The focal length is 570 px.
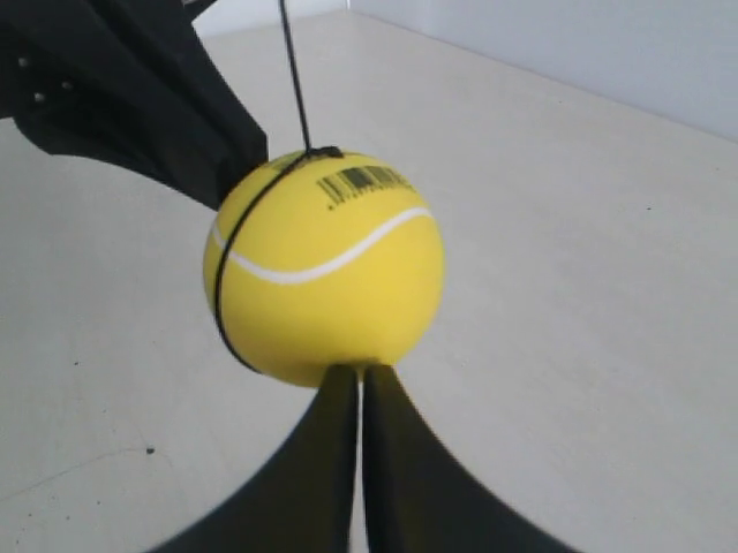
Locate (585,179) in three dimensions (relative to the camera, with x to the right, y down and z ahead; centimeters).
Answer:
(17.0, -5.8, 44.7)

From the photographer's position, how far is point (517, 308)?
0.33 meters

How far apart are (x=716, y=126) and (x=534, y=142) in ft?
0.50

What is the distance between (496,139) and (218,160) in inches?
16.50

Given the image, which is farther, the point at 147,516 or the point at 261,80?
the point at 261,80

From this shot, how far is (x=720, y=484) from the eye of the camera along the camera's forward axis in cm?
23.1

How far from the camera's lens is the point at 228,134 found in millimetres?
136

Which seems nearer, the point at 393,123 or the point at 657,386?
the point at 657,386

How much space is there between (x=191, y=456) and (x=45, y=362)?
11.5cm

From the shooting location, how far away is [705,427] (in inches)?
10.00

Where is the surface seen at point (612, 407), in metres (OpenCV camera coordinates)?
(0.114, 0.072, 0.266)

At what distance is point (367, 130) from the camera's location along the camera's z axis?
55.0 centimetres

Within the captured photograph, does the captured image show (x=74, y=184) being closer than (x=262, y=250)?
No

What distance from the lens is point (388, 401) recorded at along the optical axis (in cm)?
9.8

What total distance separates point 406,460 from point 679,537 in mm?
192

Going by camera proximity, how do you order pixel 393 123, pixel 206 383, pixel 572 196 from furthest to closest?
pixel 393 123 → pixel 572 196 → pixel 206 383

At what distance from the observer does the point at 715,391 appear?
0.27 metres

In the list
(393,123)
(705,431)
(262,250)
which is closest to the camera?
(262,250)

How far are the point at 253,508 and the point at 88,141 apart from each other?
13.1 centimetres

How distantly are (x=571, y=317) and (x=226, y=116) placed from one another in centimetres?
24.4

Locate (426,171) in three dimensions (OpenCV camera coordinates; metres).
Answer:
(0.049, -0.068, 0.473)

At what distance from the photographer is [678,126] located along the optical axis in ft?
1.69

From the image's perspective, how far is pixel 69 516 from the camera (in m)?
0.24
